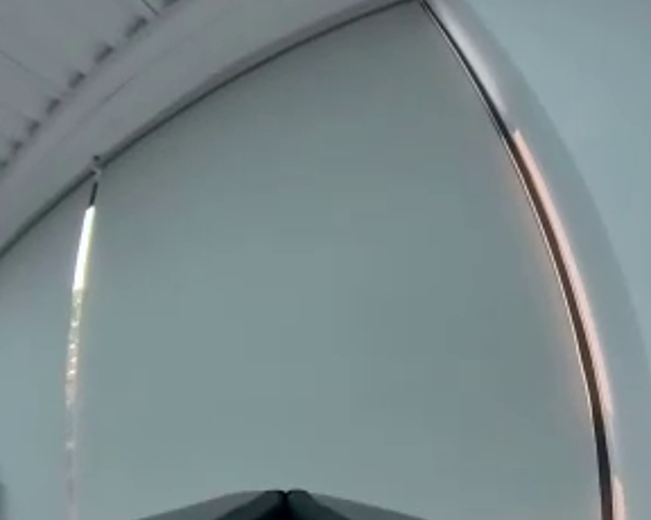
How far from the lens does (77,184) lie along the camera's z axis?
2.040 metres

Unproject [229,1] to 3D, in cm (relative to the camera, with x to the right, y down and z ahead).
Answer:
(-41.7, -125.7, 144.7)

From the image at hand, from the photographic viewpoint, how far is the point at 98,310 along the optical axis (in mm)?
1487

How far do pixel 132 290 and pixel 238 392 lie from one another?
778 mm

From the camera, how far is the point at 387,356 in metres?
0.935

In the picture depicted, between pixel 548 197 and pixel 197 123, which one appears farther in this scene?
pixel 197 123

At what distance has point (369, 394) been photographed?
2.994ft

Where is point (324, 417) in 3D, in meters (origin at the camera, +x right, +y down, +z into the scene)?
(0.004, 0.456, 0.930)

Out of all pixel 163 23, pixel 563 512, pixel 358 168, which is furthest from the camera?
pixel 163 23

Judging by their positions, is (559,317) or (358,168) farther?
(358,168)

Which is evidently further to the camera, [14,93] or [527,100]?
[14,93]

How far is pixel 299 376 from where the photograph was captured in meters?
1.002

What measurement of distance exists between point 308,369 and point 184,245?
0.784m

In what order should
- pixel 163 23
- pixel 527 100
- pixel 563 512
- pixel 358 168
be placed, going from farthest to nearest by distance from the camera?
1. pixel 163 23
2. pixel 358 168
3. pixel 527 100
4. pixel 563 512

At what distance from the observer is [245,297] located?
1.178 meters

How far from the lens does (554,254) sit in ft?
2.828

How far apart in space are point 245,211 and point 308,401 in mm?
758

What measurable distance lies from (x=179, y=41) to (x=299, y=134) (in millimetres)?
909

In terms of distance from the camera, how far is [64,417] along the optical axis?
135.0 cm

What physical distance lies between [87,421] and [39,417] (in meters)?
0.555

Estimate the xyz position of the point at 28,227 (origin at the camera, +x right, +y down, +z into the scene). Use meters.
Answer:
(-2.415, -0.365, 2.241)

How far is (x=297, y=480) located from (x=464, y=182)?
103.6 cm

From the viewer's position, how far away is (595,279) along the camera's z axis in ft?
2.429
